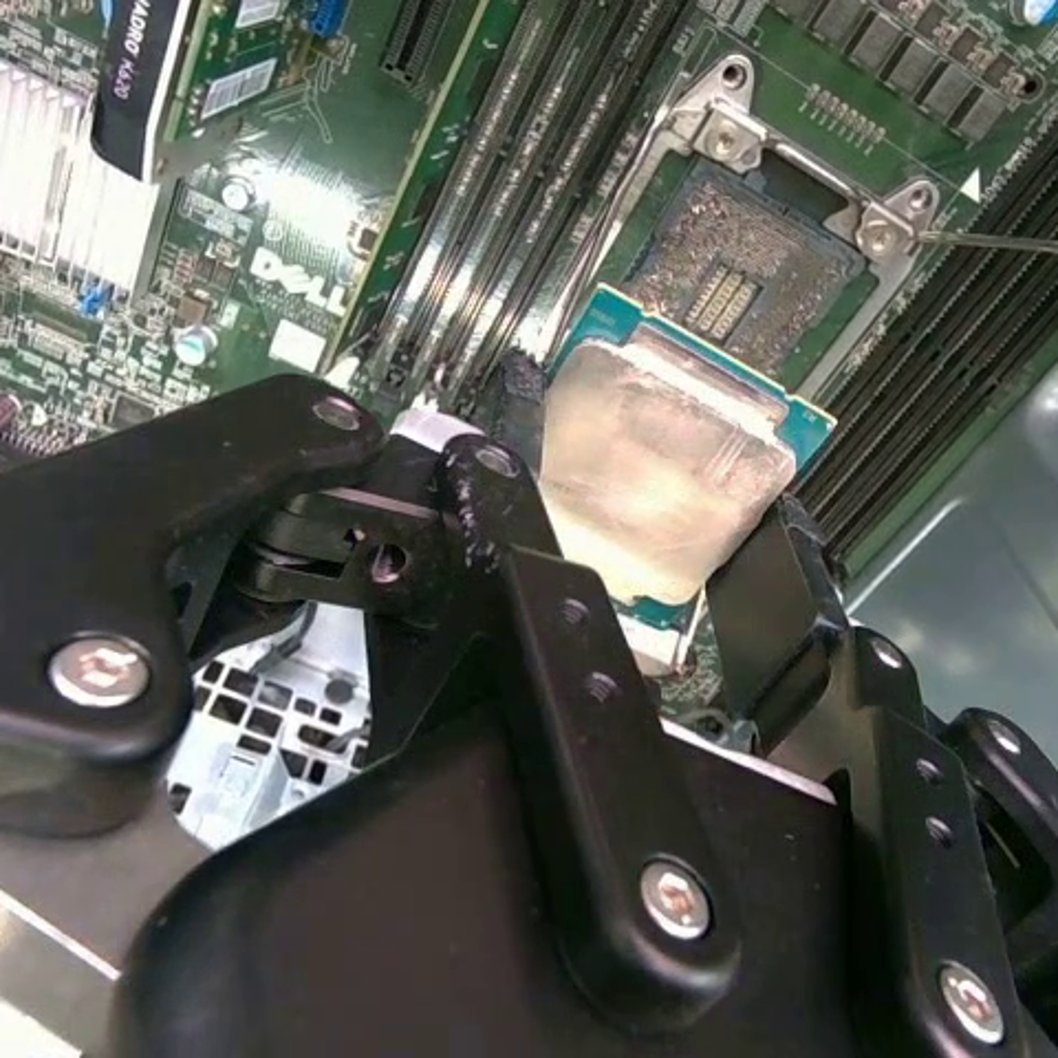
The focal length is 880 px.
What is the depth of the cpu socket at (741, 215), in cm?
23.1
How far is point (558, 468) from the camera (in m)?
0.14
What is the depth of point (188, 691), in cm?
6.4
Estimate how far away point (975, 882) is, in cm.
8.1
